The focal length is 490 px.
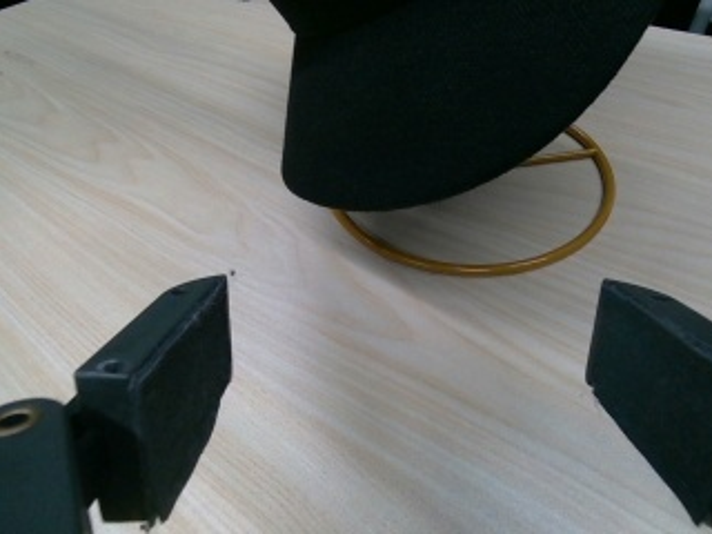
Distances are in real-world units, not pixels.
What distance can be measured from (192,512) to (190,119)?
0.862ft

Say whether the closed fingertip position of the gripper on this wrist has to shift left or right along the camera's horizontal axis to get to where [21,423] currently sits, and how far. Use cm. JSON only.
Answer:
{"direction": "left", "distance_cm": 4.8}

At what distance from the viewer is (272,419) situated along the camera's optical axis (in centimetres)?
18.6

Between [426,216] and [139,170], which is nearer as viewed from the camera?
[426,216]

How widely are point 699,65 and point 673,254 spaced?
0.664ft

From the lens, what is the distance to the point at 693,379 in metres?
0.07

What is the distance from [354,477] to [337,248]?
11.2 centimetres

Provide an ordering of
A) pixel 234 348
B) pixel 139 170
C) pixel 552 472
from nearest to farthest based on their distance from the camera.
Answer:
pixel 552 472, pixel 234 348, pixel 139 170

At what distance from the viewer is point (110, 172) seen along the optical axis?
0.30 m

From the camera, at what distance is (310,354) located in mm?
204

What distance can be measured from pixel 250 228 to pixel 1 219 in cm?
15.2

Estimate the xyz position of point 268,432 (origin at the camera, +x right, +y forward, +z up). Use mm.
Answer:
(-33, 182, -62)

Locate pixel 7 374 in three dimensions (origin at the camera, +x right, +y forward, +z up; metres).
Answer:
(-0.150, 0.209, -0.047)

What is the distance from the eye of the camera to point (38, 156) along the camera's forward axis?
0.32 metres

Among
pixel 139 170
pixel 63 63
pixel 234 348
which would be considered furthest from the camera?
pixel 63 63

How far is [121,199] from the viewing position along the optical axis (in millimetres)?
284

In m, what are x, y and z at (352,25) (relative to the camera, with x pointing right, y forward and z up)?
(-0.001, 0.151, 0.076)

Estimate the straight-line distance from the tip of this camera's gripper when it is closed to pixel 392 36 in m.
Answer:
0.08

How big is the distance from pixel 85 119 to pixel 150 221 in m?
0.14

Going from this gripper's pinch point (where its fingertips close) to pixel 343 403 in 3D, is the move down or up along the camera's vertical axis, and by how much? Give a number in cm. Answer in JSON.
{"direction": "down", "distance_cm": 4.7}

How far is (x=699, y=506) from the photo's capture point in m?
0.07

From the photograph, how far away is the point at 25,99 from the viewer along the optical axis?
0.38 meters

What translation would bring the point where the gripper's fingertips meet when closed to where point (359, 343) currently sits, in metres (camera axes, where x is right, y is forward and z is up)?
(-0.009, 0.093, -0.026)

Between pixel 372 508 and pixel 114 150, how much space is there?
279 mm

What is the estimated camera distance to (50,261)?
25.5cm

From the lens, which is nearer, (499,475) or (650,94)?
(499,475)

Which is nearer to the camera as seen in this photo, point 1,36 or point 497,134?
point 497,134
